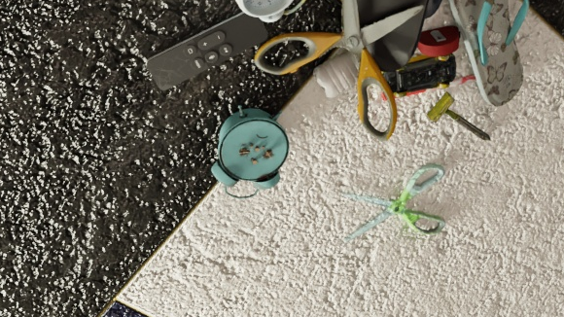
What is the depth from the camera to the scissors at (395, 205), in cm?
124.2
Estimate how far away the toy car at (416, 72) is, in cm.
115.2
